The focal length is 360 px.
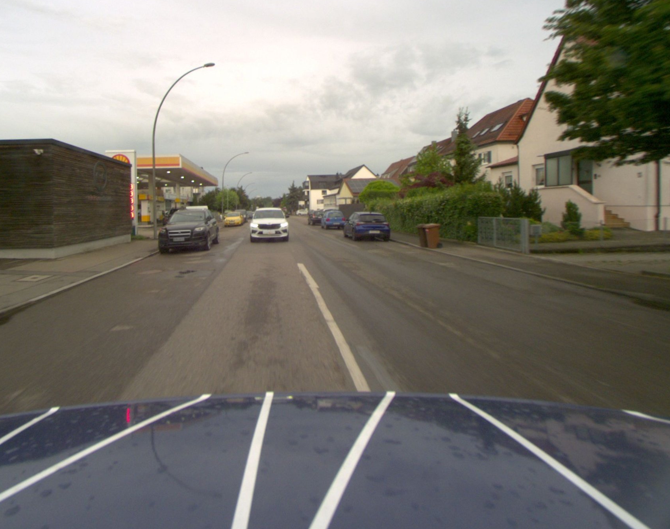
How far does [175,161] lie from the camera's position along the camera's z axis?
25.3m

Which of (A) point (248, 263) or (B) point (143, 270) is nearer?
(B) point (143, 270)

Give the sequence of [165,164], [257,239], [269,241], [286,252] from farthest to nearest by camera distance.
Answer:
[165,164]
[269,241]
[257,239]
[286,252]

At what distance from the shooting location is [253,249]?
48.2 feet

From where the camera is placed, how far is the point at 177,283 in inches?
327

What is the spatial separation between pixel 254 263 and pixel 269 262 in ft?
1.63

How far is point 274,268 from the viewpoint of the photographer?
10.0 m

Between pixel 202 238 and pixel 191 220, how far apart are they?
3.45m

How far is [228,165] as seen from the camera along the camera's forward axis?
48842mm

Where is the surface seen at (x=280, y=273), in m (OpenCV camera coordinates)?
(-1.38, 0.24, 9.29)

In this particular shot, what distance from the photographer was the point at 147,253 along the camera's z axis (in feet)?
43.6

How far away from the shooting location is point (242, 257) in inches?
469

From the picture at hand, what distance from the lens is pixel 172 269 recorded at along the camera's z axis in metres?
10.0

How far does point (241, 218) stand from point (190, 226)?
873 inches

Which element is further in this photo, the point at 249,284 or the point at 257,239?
the point at 257,239

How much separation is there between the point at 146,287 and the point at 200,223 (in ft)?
21.1

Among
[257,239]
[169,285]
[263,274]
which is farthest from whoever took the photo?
[257,239]

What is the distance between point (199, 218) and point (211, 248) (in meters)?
2.09

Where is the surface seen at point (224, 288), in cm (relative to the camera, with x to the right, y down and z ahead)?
(-236, 54, 763)

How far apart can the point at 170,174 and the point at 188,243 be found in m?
23.0

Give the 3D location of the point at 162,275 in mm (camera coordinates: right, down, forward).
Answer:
(-4562, 350, 9113)

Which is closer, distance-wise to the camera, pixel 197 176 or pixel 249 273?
pixel 249 273

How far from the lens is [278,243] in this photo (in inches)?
664
